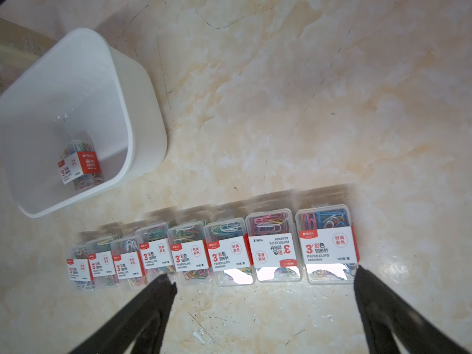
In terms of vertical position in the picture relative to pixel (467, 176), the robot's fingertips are further down.
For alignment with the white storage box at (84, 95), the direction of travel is left.
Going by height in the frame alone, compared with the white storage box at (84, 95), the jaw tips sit lower.
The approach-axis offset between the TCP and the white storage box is 25.9cm.
